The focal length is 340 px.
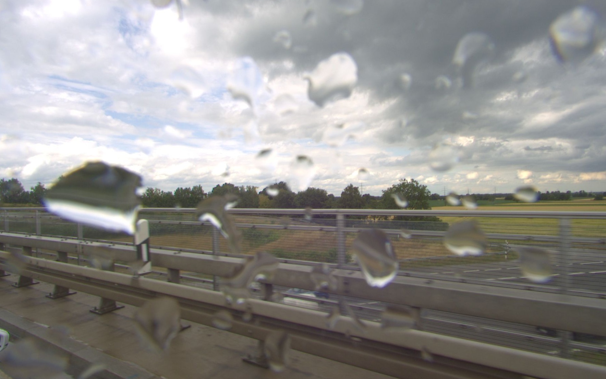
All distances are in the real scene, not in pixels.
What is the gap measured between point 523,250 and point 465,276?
3873cm

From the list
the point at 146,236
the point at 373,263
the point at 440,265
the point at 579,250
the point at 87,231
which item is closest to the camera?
the point at 579,250

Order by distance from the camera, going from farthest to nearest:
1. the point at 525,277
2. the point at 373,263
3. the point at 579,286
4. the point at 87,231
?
the point at 373,263 > the point at 525,277 > the point at 579,286 > the point at 87,231

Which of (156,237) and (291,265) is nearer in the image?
(156,237)

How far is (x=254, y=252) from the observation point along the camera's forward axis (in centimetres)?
5993

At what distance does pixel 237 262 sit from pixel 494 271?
108ft

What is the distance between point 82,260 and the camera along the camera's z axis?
6.90 metres

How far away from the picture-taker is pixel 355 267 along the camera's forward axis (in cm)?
4336

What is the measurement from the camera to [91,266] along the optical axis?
6943mm

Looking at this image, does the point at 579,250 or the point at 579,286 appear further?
the point at 579,286

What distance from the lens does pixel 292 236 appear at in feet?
260

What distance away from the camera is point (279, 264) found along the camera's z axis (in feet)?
144

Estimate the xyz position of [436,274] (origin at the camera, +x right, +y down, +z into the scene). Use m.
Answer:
(15.22, 9.34, 37.98)

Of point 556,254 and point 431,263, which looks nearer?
point 556,254

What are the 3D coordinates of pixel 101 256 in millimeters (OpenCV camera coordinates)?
(-2574, 823, 4313)

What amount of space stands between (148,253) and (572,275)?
153ft

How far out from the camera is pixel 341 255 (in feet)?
148

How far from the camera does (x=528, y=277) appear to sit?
36.2m

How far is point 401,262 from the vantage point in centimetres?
4679

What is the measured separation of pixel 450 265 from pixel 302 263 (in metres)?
19.4

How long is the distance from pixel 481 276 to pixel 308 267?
19994 millimetres

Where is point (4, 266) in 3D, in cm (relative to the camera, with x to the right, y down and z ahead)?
(-480, 120, 543)

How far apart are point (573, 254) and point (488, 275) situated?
4041cm
